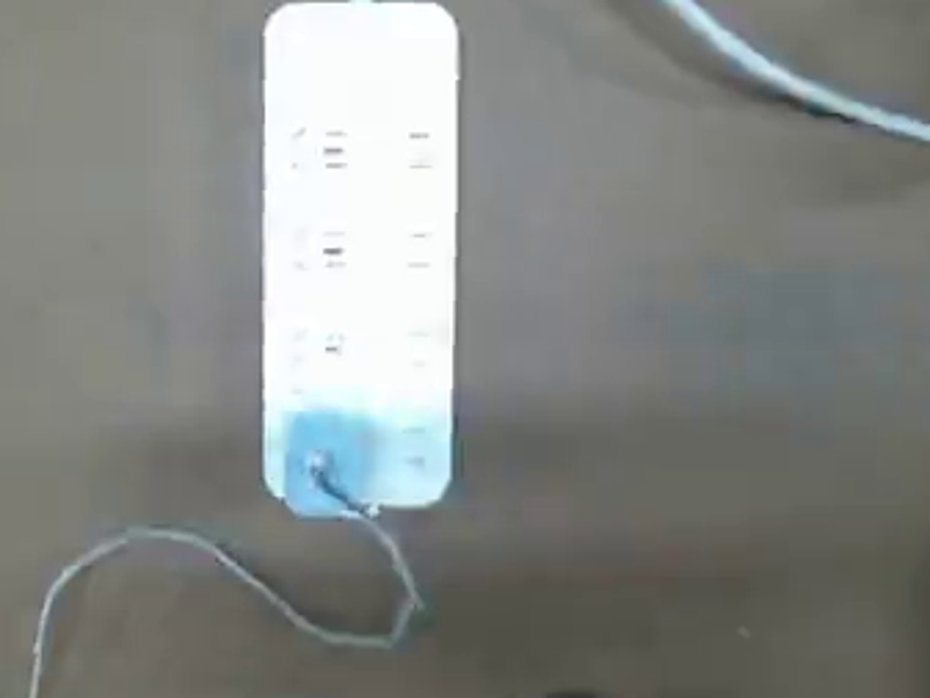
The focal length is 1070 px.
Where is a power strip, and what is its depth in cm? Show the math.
Position in the image: (357, 73)
Edges: (360, 4), (360, 500)
Apparent span = 500 - 4 = 496 px
Physical span: about 21.0 cm
Distance = focal length * physical span / apparent span = 1070 * 21.0 / 496 = 45.3 cm
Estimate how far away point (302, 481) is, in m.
0.465
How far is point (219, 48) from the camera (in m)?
0.463
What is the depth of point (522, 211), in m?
0.468
